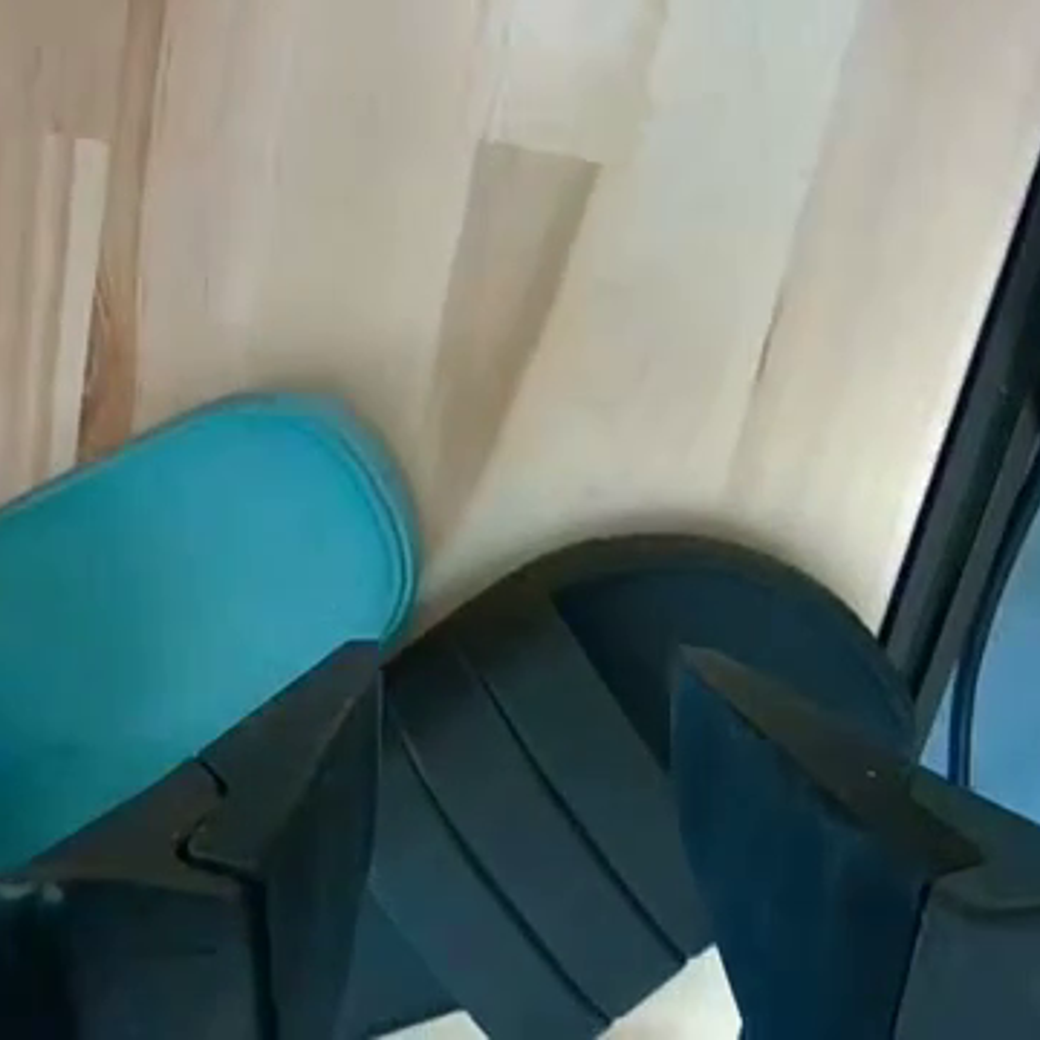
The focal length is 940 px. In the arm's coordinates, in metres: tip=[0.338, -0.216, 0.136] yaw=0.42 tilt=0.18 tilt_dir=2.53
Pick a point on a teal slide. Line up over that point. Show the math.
Teal slide: at (73, 680)
Spot straight below the gripper: (545, 490)
Offset right in the picture ≈ -0.128 m
Offset up in the picture ≈ -0.050 m
Picture right, in the arm's axes = (cos(yaw), sin(yaw)) = (cos(0.42), sin(0.42)) = (0.913, 0.408)
Picture up, in the arm's axes = (-sin(yaw), cos(yaw)) = (-0.408, 0.913)
Move = offset right · picture right + offset up · picture up = -0.128 · (0.913, 0.408) + (-0.050) · (-0.408, 0.913) = (-0.096, -0.098) m
Target = tip + move = (0.338, -0.216) + (-0.096, -0.098) = (0.242, -0.314) m
Distance to move = √((-0.096)² + (-0.098)²) = 0.137 m
Lined up before the move (within 0.02 m)? 0.137 ≥ 0.02, so no
